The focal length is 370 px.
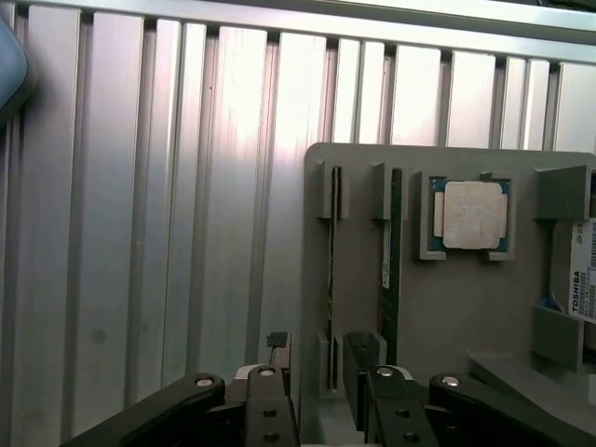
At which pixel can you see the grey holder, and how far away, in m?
[465,306], 0.249 m

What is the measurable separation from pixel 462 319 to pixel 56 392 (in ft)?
0.907

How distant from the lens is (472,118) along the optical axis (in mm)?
254

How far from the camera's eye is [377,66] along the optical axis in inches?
9.84

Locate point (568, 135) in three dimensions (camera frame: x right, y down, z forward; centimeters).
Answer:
(19.4, -6.6, 25.9)

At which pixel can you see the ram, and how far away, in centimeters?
(331,271), 23.5 centimeters

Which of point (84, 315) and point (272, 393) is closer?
point (272, 393)

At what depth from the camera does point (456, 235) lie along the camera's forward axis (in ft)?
0.768

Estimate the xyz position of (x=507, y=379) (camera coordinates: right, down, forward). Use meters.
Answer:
(0.127, 0.092, 0.220)

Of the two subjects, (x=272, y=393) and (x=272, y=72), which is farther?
(x=272, y=72)

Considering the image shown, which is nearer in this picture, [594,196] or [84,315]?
[594,196]

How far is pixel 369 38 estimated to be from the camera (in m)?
0.248

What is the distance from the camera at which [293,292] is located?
0.248 metres

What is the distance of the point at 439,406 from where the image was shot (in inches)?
3.82

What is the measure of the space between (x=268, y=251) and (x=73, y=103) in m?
0.160

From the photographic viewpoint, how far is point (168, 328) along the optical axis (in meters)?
0.244

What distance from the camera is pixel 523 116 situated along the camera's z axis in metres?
0.257

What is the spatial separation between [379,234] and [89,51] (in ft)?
0.740

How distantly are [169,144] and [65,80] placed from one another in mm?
78
